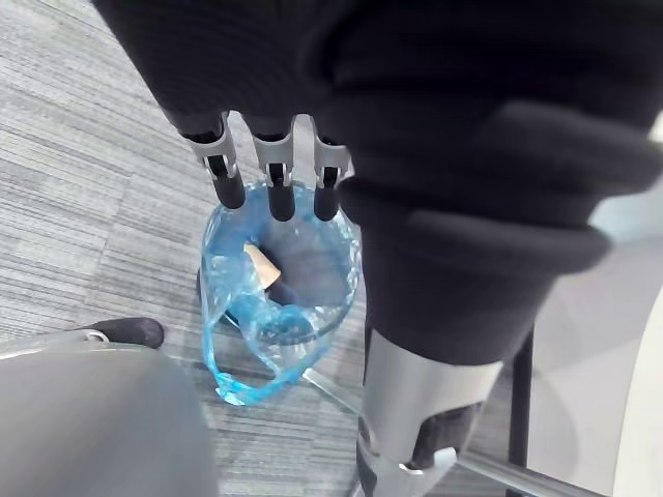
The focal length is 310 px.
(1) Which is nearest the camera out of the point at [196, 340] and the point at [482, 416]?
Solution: the point at [196, 340]
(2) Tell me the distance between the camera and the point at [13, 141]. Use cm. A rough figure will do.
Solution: roughly 48 centimeters
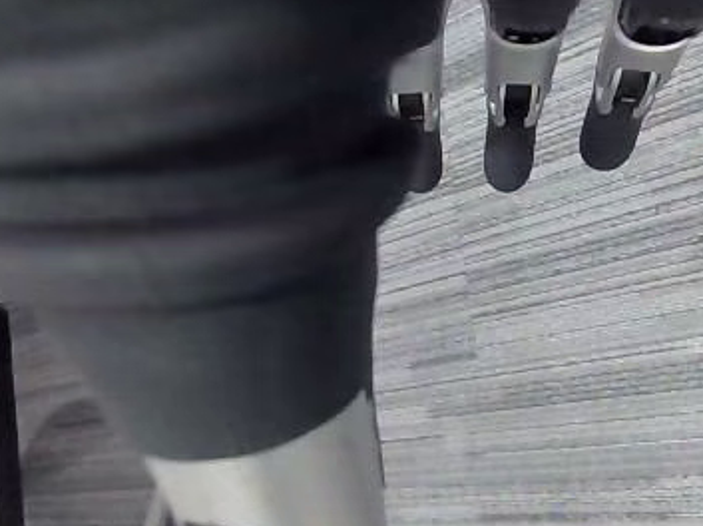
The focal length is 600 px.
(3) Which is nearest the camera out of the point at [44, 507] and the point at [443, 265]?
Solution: the point at [443, 265]
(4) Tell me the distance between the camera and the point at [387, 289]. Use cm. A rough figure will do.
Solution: roughly 72 centimeters
